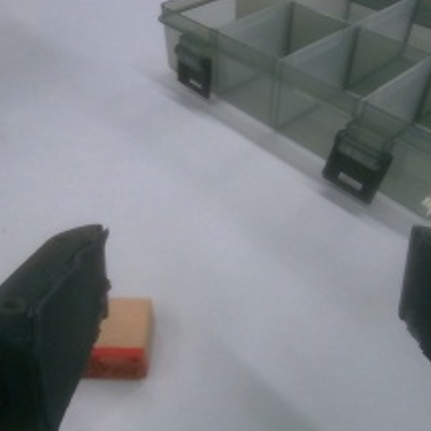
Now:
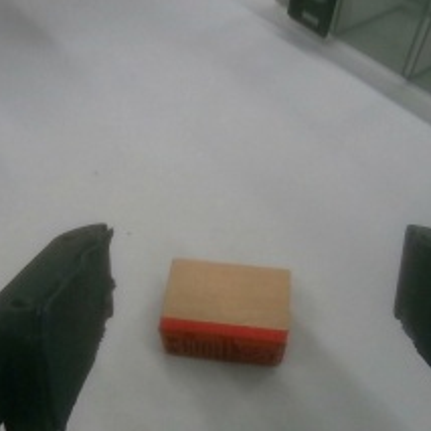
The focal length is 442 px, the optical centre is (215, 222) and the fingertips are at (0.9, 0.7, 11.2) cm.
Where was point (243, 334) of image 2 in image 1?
[107, 354]
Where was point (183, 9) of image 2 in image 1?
[90, 80]
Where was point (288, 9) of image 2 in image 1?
[178, 76]
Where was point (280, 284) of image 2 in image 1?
[141, 310]
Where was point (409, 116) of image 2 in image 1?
[276, 161]
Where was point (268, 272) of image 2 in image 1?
[131, 301]
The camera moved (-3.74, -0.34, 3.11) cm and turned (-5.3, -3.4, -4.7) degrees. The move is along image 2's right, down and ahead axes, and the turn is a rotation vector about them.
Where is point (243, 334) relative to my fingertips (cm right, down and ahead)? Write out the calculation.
Same point in image 1: (107, 354)
Lens distortion: small
Corrected for the turn = (107, 354) rotated by (5.3, 3.4, 4.7) degrees = (128, 301)
Disparity in x = 128 − 243 = -115 px
Pixels from centre = 128 − 215 = -87 px
Depth = (focal length × move right − pixels from centre × move ahead) ÷ disparity = (442 × (-3.74) − (-87) × 3.11) ÷ (-115) = (-1653.08 − (-270.57)) ÷ (-115) = -1382.51 ÷ (-115) = 12.0 cm
Right of the camera = (x − centre x) × depth ÷ focal length = (243 − 215) × 12.0 ÷ 442 = 0.8 cm
Down from the camera = (y − centre y) × depth ÷ focal length = (334 − 222) × 12.0 ÷ 442 = 3.0 cm
Offset = (right, down, depth) − fingertips = (0.8, 3.0, 12.0) − (0.9, 0.7, 11.2) = (-0.1, 2.3, 0.8) cm
Between the fingers? no
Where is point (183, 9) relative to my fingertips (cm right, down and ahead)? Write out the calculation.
Same point in image 1: (90, 80)
Lens distortion: small
Corrected for the turn = (90, 80) rotated by (5.3, 3.4, 4.7) degrees = (128, 27)
Disparity in x = 128 − 183 = -55 px
Pixels from centre = 128 − 215 = -87 px
Depth = (focal length × move right − pixels from centre × move ahead) ÷ disparity = (442 × (-3.74) − (-87) × 3.11) ÷ (-55) = (-1653.08 − (-270.57)) ÷ (-55) = -1382.51 ÷ (-55) = 25.1 cm
Right of the camera = (x − centre x) × depth ÷ focal length = (183 − 215) × 25.1 ÷ 442 = -1.8 cm
Down from the camera = (y − centre y) × depth ÷ focal length = (9 − 222) × 25.1 ÷ 442 = -12.1 cm
Offset = (right, down, depth) − fingertips = (-1.8, -12.1, 25.1) − (0.9, 0.7, 11.2) = (-2.7, -12.8, 13.9) cm
Between the fingers? no
